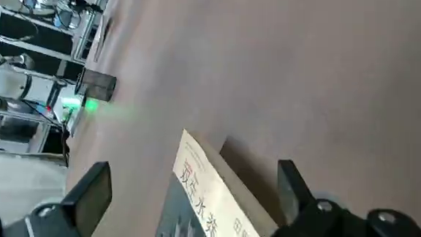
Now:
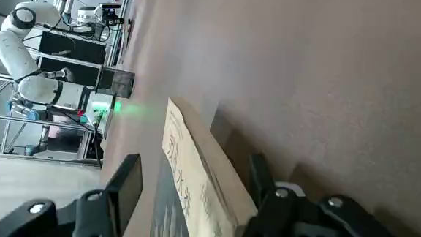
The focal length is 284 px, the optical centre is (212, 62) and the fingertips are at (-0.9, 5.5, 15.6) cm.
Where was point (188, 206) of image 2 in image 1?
[213, 229]
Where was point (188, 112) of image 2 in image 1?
[207, 147]
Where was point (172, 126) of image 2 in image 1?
[189, 156]
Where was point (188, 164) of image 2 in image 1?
[213, 196]
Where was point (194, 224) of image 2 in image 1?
out of view
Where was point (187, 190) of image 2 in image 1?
[212, 217]
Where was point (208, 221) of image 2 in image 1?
out of view
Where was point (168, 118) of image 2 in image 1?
[182, 147]
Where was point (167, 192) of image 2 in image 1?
[179, 212]
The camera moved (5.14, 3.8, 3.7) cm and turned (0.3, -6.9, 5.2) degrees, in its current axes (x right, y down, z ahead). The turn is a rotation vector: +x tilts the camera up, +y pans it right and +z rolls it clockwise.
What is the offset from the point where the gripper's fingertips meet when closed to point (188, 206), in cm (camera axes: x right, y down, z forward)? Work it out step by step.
Match in image 1: (213, 229)
Lens distortion: small
Without the rotation = (213, 229) rotated by (-0.3, 6.9, -5.2) degrees = (263, 231)
Disparity in x = 263 − 188 = 75 px
Pixels from centre = 263 − 212 = 51 px
Depth = (focal length × move right − pixels from centre × move ahead) / disparity = (284 × 5.14 − 51 × 3.7) / 75 = (1459.76 − 188.7) / 75 = 1271.06 / 75 = 16.9 cm
Right of the camera = (x − centre x) × depth / focal length = (188 − 212) × 16.9 / 284 = -1.4 cm
Down from the camera = (y − centre y) × depth / focal length = (206 − 62) × 16.9 / 284 = 8.6 cm
From the fingertips = (right, down, depth) − fingertips = (-1.4, 8.6, 16.9) − (-0.9, 5.5, 15.6) = (-0.5, 3.1, 1.3) cm
Between the fingers? no
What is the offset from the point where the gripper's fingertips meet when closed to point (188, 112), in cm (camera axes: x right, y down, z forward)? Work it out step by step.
Match in image 1: (207, 147)
Lens distortion: small
Without the rotation = (207, 147) rotated by (-0.3, 6.9, -5.2) degrees = (249, 148)
Disparity in x = 249 − 188 = 61 px
Pixels from centre = 249 − 212 = 37 px
Depth = (focal length × move right − pixels from centre × move ahead) / disparity = (284 × 5.14 − 37 × 3.7) / 61 = (1459.76 − 136.9) / 61 = 1322.86 / 61 = 21.7 cm
Right of the camera = (x − centre x) × depth / focal length = (188 − 212) × 21.7 / 284 = -1.8 cm
Down from the camera = (y − centre y) × depth / focal length = (112 − 62) × 21.7 / 284 = 3.8 cm
From the fingertips = (right, down, depth) − fingertips = (-1.8, 3.8, 21.7) − (-0.9, 5.5, 15.6) = (-0.9, -1.7, 6.1) cm
Between the fingers? no
